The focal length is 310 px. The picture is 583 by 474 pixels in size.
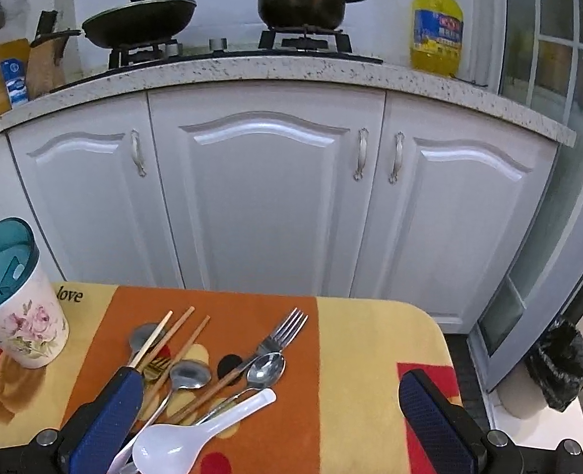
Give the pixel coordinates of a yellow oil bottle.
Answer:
[437,30]

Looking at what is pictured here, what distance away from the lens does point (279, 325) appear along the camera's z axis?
0.331 metres

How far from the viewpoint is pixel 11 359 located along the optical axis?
248 millimetres

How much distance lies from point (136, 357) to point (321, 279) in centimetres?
55.1

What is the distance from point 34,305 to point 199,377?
0.624 feet

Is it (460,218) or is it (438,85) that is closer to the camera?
(438,85)

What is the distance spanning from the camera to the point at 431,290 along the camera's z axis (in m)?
0.772

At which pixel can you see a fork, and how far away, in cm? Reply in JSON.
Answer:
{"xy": [280, 332], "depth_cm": 32.1}

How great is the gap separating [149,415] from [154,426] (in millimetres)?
27

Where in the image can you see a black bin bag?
[558, 362]

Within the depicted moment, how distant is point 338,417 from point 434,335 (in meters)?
0.159

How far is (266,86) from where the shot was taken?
508mm

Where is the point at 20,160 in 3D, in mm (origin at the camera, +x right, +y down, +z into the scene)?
(-695, -239, 569)

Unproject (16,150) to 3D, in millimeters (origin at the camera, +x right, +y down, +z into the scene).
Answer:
(-700, -267, 551)

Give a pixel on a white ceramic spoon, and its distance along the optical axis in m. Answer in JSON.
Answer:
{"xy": [182, 446], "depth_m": 0.201}

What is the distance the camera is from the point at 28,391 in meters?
0.221

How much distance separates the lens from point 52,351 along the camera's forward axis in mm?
259

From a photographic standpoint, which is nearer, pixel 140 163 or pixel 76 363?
pixel 76 363

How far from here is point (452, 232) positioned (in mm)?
661

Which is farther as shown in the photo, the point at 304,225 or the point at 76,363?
the point at 304,225

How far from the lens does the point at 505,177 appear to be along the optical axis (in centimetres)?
56.6
